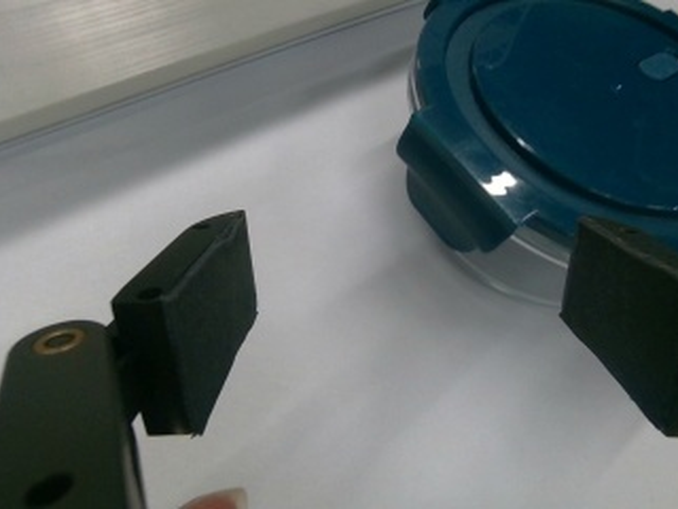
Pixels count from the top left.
[INFO] distance from camera to the spot at 484,293: 19 centimetres.
[INFO] distance from camera to the spot at 312,238: 20 centimetres.
[INFO] distance from camera to the spot at 204,363: 8 centimetres.
[INFO] distance from camera to the spot at 494,132: 14 centimetres.
[INFO] distance from camera to the spot at 64,49: 22 centimetres.
